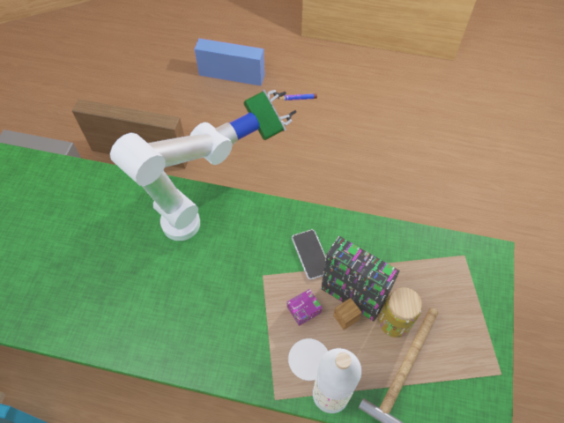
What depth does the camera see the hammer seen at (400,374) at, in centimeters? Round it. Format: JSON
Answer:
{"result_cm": 129}
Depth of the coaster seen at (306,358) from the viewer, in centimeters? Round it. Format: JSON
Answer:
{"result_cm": 133}
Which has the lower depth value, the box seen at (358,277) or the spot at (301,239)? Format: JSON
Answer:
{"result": "box seen at (358,277)"}
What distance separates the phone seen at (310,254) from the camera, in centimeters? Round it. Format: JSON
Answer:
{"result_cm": 147}
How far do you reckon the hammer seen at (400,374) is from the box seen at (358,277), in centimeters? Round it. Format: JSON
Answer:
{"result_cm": 27}
